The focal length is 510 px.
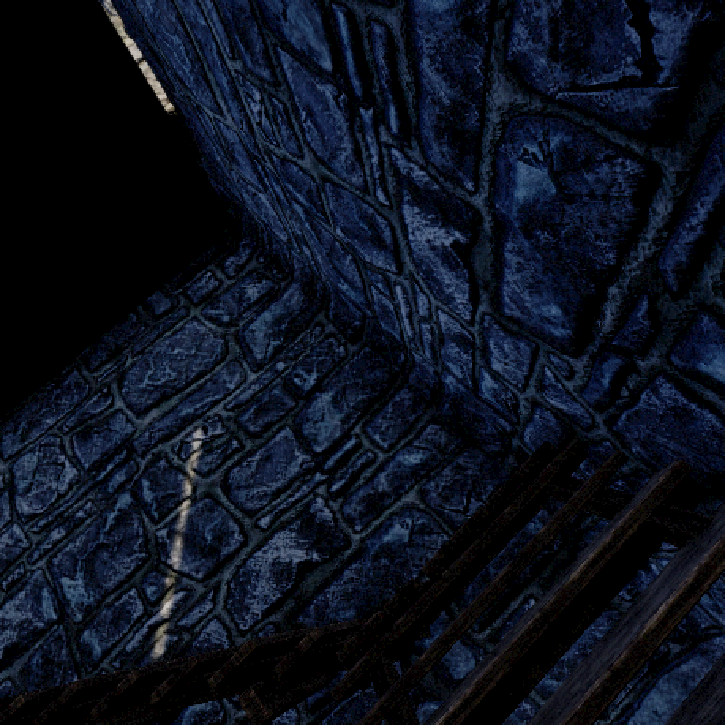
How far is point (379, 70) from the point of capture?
80.9 inches

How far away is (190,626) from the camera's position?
15.2ft

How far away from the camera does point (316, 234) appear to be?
14.5 ft

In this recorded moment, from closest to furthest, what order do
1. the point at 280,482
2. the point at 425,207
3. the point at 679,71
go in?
the point at 679,71 → the point at 425,207 → the point at 280,482

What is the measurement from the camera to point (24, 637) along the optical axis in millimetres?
4885

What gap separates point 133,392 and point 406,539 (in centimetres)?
353

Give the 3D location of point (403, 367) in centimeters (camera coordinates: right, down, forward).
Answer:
(41, 5, 509)

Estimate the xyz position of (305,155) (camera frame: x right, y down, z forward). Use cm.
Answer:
(-37, -134, 332)

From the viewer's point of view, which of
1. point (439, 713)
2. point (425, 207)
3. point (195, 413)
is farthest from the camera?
point (195, 413)

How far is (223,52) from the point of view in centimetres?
318

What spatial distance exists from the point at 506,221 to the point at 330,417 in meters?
3.49

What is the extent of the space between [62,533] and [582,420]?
5.22 m

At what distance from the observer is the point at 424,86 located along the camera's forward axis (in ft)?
6.27

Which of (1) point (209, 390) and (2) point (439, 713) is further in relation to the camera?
(1) point (209, 390)

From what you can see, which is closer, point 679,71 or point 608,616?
point 679,71

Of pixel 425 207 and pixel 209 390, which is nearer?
pixel 425 207

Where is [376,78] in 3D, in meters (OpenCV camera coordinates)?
(0.06, -1.17, 2.11)

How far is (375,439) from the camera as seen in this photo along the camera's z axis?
507 cm

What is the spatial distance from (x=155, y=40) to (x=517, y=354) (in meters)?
3.73

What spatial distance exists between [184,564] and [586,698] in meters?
4.28

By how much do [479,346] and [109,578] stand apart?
431 cm

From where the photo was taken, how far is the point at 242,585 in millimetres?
4715

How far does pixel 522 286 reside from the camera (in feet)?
7.76
